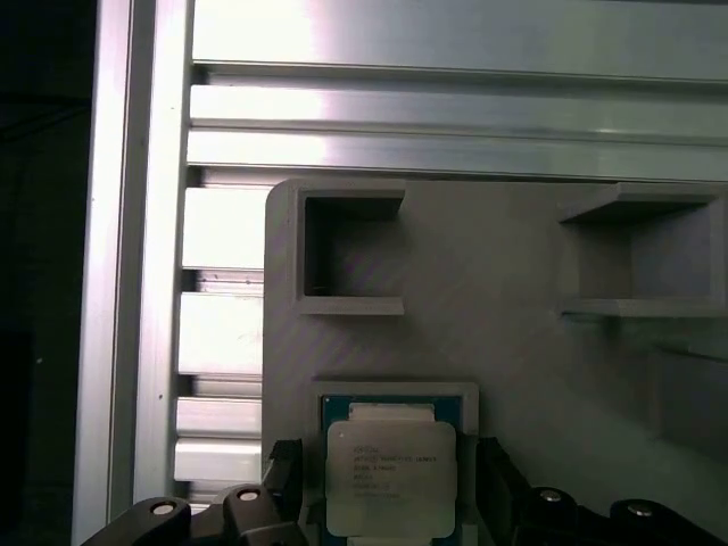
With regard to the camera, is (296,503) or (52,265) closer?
(296,503)

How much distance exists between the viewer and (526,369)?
0.539 ft

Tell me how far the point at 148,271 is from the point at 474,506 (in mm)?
145

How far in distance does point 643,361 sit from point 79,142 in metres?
1.182

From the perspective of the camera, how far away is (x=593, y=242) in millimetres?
166

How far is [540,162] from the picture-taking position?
17.4 centimetres

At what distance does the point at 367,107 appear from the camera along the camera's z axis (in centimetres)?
17.5

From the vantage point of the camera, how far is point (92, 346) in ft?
0.558

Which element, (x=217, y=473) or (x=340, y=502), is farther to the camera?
(x=217, y=473)

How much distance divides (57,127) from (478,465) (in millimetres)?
1204

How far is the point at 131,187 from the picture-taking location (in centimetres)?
17.2

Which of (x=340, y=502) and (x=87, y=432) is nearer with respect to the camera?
(x=340, y=502)

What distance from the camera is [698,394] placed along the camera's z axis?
0.143 meters

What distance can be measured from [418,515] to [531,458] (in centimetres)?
4.8

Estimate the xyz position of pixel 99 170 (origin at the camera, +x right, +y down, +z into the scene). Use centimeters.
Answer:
(-10.0, -4.1, 17.1)

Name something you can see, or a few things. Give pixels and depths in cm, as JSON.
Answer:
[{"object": "grey plastic block", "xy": [501, 239], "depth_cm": 16.6}, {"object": "cpu", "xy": [389, 471], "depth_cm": 14.7}]

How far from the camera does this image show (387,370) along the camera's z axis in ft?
0.538

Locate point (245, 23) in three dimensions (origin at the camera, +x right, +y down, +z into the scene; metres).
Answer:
(-0.045, -0.099, 0.174)
